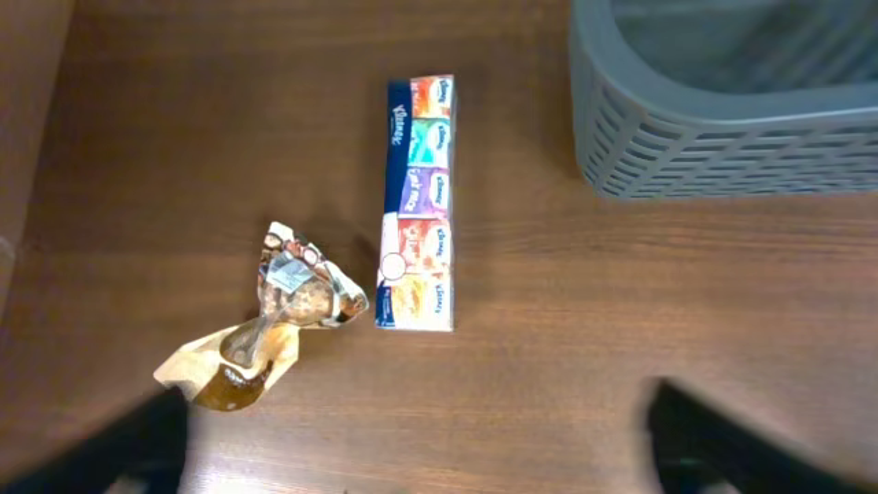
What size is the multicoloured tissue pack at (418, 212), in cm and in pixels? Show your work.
True size ≈ 26.5 cm
Opposite edges: (413, 330), (424, 77)
Size in the image = sqrt((424 - 413)^2 + (330 - 77)^2) = 253 px
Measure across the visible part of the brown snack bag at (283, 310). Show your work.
True size ≈ 18.5 cm
Opposite edges: (208, 406), (325, 259)
Size in the image = sqrt((325 - 208)^2 + (406 - 259)^2) = 188 px
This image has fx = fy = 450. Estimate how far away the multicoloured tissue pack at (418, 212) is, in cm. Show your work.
Depth = focal length * true size / size in the image = 450 * 26.5 / 253 = 47.1 cm
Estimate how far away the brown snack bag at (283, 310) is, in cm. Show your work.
Depth = focal length * true size / size in the image = 450 * 18.5 / 188 = 44.3 cm
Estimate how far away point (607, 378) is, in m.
0.448
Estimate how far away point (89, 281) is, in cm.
55.2
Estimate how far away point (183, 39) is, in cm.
61.1
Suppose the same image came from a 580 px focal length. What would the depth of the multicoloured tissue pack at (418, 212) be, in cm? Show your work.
Depth = focal length * true size / size in the image = 580 * 26.5 / 253 = 60.8 cm
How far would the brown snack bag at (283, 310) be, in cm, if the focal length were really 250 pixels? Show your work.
Depth = focal length * true size / size in the image = 250 * 18.5 / 188 = 24.6 cm
